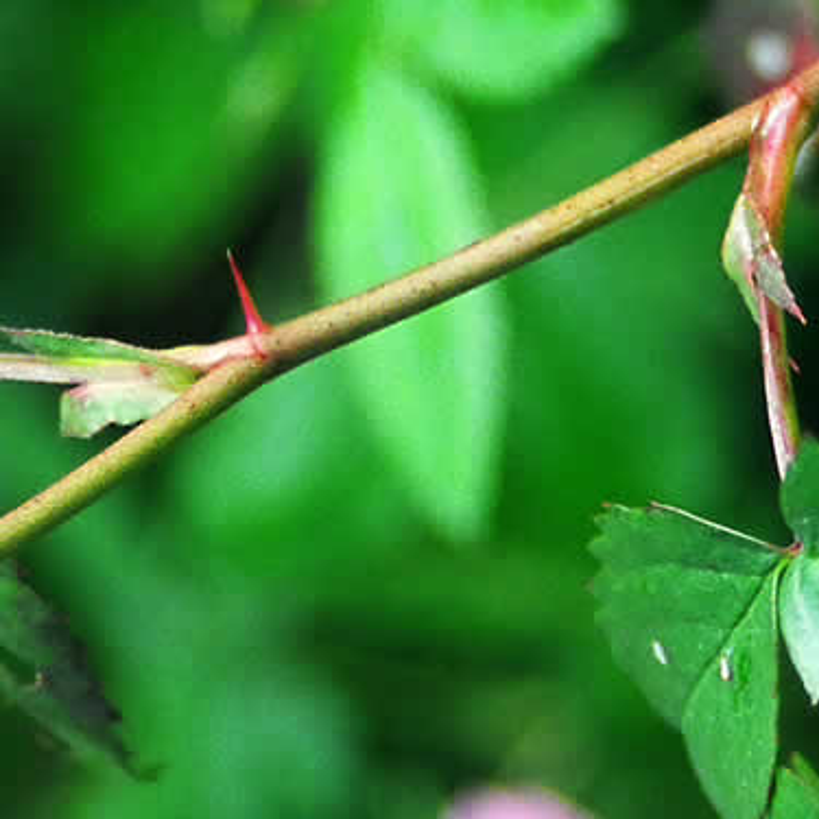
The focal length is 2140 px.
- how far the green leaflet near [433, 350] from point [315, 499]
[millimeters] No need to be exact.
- about 53mm
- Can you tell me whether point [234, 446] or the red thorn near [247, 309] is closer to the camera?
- the red thorn near [247, 309]
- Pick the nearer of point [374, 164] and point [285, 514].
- point [374, 164]
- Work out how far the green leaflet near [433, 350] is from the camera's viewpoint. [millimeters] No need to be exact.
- about 172mm
